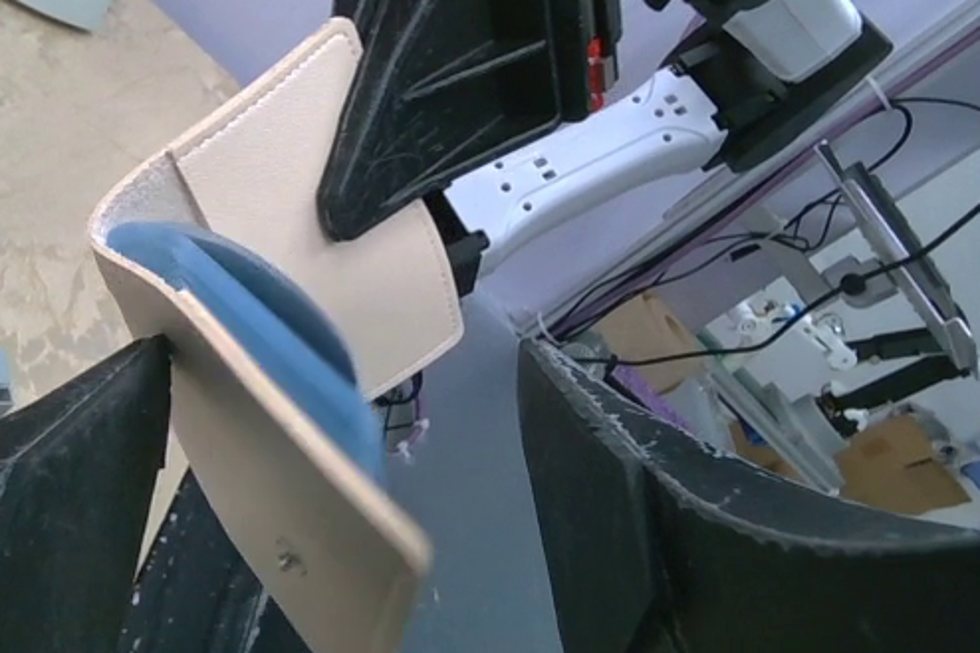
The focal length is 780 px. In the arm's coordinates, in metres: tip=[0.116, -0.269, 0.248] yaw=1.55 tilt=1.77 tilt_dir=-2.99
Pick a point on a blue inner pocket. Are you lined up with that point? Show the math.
Blue inner pocket: pixel (272, 322)
Spot straight below the gripper: below the picture
Offset right in the picture ≈ -0.019 m
Offset up in the picture ≈ -0.007 m (as if seen from straight overhead; perspective puts the point's pixel above the landing spot)
Picture right, in the arm's axes = (cos(yaw), sin(yaw)) = (cos(1.55), sin(1.55)) = (0.021, 1.000)
Picture up, in the arm's axes = (-sin(yaw), cos(yaw)) = (-1.000, 0.021)
Move = offset right × picture right + offset up × picture up = -0.019 × (0.021, 1.000) + (-0.007) × (-1.000, 0.021) = (0.007, -0.019) m
Target = tip + move = (0.116, -0.269) + (0.007, -0.019) = (0.123, -0.288) m
Distance to move = √(0.007² + (-0.019)²) = 0.02025 m
Lined up (within 0.02 m)? 0.02025 ≥ 0.02, so no
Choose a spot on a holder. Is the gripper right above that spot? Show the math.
Holder: pixel (304, 193)
Spot straight below the gripper: below the picture
Offset right in the picture ≈ -0.016 m
Offset up in the picture ≈ 0.041 m
Picture right, in the arm's axes = (cos(yaw), sin(yaw)) = (cos(1.55), sin(1.55)) = (0.021, 1.000)
Picture up, in the arm's axes = (-sin(yaw), cos(yaw)) = (-1.000, 0.021)
Move = offset right × picture right + offset up × picture up = -0.016 × (0.021, 1.000) + 0.041 × (-1.000, 0.021) = (-0.041, -0.015) m
Target = tip + move = (0.116, -0.269) + (-0.041, -0.015) = (0.075, -0.284) m
Distance to move = √((-0.041)² + (-0.015)²) = 0.044 m
Lined up (within 0.02 m)? 0.044 ≥ 0.02, so no
